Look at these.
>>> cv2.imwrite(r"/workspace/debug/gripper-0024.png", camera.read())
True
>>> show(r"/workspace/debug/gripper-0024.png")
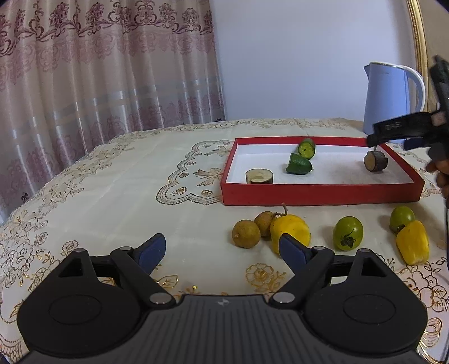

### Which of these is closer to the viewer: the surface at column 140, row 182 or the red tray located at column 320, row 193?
The red tray located at column 320, row 193

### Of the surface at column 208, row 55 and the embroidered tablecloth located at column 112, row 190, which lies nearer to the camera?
The embroidered tablecloth located at column 112, row 190

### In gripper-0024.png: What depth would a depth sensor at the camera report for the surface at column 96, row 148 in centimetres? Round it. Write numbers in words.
Sixty-five centimetres

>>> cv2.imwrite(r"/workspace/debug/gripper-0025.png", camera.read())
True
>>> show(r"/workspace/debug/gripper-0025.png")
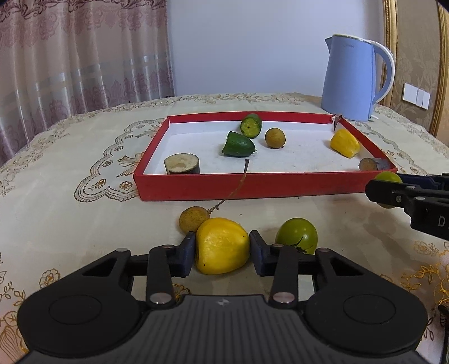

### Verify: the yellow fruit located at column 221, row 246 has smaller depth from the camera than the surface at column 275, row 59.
Yes

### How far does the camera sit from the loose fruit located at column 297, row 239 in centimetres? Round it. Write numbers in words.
Fourteen centimetres

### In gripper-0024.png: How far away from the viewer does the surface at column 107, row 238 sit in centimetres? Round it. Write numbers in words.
Twenty-four centimetres

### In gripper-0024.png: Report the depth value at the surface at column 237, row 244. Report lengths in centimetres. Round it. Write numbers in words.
Twenty-one centimetres

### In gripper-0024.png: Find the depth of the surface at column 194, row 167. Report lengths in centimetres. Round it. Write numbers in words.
Forty centimetres

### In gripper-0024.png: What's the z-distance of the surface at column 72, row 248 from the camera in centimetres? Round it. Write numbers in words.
Twenty-one centimetres

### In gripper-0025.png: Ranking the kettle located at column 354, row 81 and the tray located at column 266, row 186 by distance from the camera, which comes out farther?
The kettle

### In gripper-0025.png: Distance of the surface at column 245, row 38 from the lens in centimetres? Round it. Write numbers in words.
Ninety-nine centimetres

